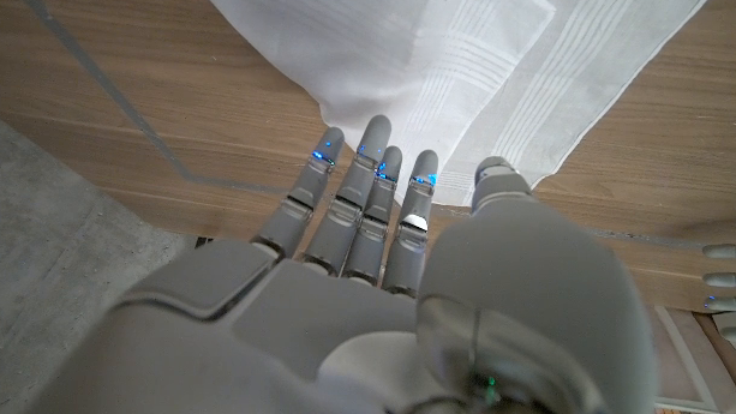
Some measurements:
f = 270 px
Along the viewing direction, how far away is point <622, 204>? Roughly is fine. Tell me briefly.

The camera sees point <622, 204> at a depth of 355 mm.

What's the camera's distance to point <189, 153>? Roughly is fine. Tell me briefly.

The range from the camera to point <189, 153> is 353 mm.

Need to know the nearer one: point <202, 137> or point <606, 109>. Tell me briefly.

Between point <606, 109> and point <202, 137>, the nearer to the camera turns out to be point <606, 109>.

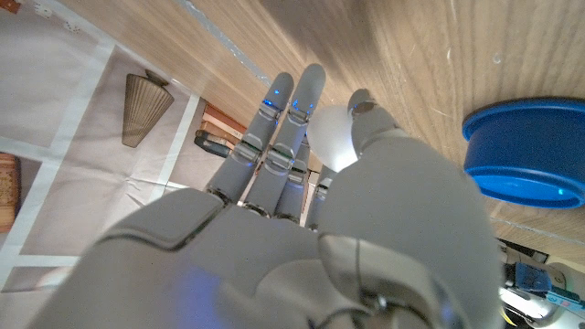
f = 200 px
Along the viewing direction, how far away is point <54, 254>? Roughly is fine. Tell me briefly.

The camera sees point <54, 254> at a depth of 325 mm.

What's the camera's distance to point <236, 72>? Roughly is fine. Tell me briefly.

The range from the camera to point <236, 72> is 267 mm.

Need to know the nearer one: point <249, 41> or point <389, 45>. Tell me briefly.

Between point <389, 45> and point <249, 41>, the nearer to the camera turns out to be point <389, 45>.

